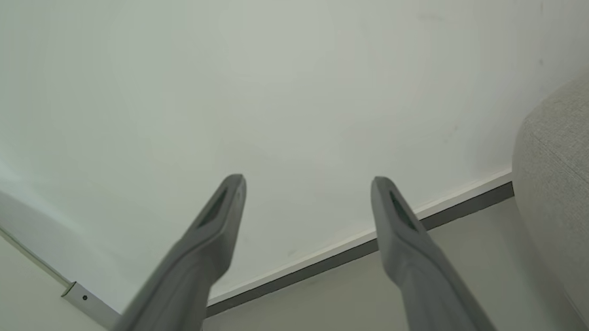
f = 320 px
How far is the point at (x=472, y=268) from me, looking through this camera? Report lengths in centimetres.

62.0

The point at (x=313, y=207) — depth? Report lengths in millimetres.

774

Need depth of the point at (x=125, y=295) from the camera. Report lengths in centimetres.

104.3

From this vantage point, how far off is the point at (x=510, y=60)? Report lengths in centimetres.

54.9

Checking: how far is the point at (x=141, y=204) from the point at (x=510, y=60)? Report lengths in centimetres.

88.8

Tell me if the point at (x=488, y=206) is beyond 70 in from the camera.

no

